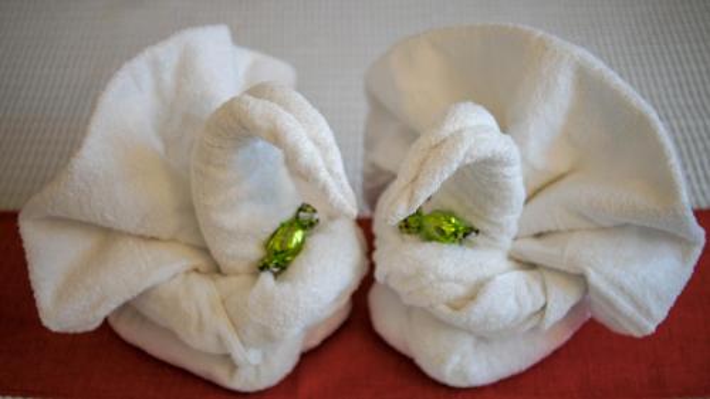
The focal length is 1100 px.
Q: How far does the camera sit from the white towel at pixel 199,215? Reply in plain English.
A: 68.9 centimetres from the camera.
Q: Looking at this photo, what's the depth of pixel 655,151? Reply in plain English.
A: I'd estimate 66.0 centimetres.
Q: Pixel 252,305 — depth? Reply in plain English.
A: Roughly 68.6 centimetres from the viewpoint.
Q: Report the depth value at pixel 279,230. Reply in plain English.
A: Roughly 71.0 centimetres from the viewpoint.
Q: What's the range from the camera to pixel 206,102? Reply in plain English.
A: 71.4 centimetres or so.
